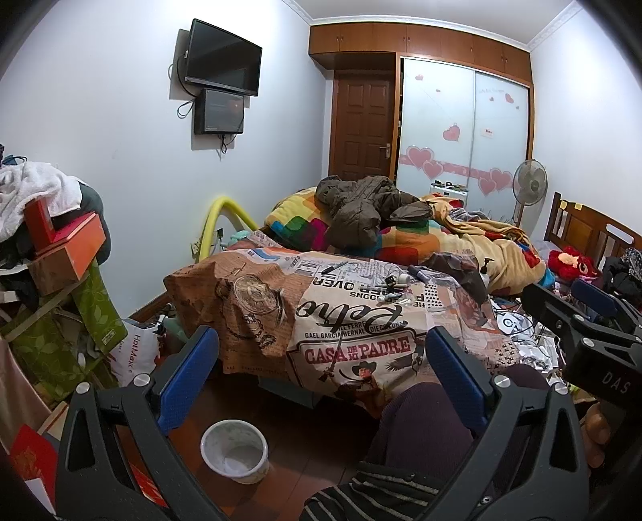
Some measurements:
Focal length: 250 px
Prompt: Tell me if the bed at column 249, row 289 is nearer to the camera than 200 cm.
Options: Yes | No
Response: Yes

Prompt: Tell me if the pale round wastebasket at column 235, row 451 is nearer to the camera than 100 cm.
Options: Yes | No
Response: Yes

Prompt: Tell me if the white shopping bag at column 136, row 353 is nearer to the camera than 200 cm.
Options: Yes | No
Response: Yes

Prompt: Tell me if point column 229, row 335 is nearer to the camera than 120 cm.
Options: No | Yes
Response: Yes

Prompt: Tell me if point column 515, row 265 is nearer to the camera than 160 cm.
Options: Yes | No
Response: Yes

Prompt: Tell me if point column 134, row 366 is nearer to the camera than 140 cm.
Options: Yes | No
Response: Yes

